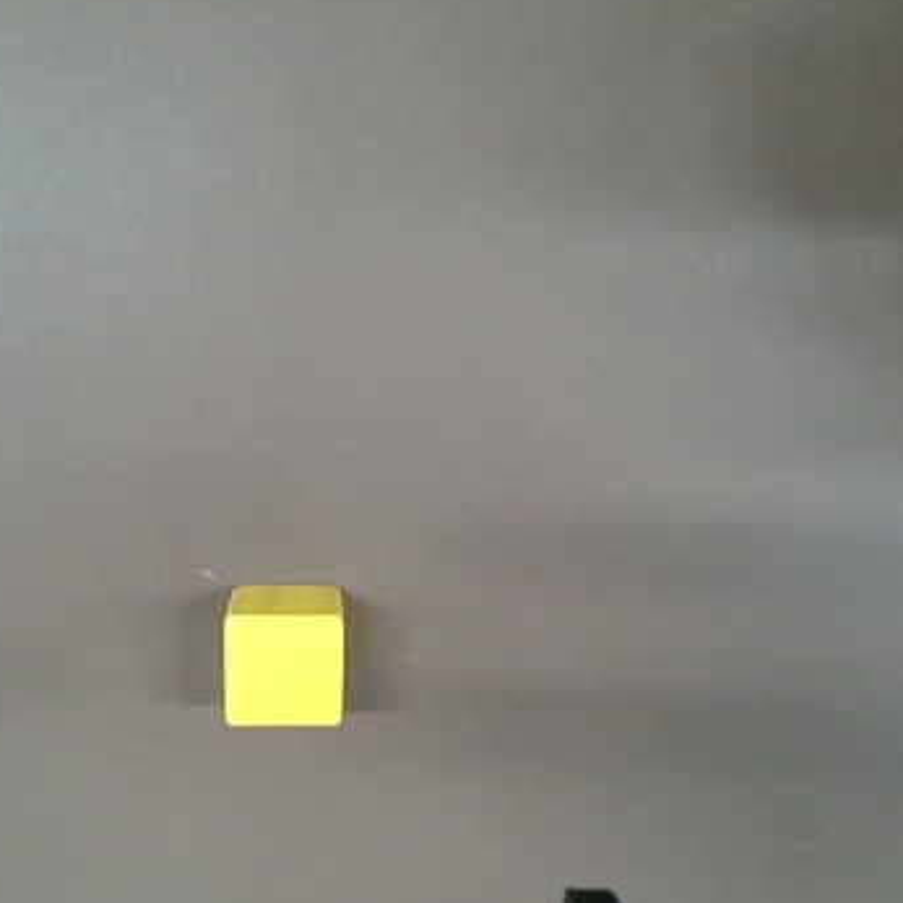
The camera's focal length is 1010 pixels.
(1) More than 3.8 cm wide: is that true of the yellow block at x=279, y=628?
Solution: yes
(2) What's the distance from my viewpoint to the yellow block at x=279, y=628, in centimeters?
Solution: Its depth is about 41.9 cm.
